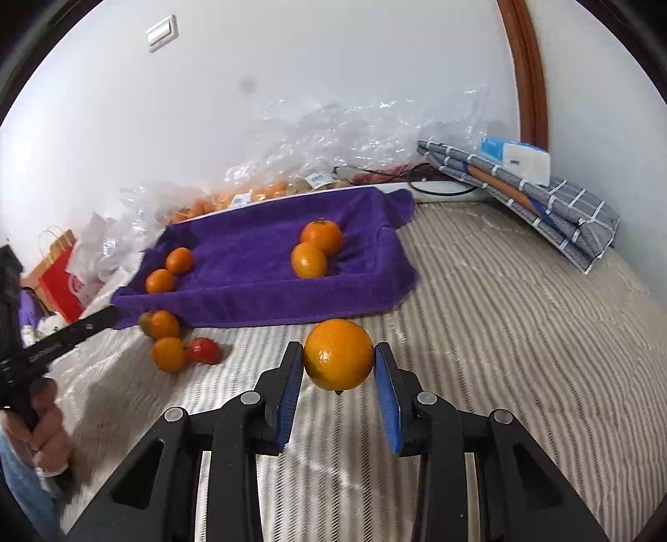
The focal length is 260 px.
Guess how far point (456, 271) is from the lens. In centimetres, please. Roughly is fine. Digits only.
23
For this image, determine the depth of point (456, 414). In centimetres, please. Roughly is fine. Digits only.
6
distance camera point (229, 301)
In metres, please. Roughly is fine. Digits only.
0.21
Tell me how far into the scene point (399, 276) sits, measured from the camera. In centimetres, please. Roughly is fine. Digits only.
20
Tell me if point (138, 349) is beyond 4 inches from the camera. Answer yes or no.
Yes
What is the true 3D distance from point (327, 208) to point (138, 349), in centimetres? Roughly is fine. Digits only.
30
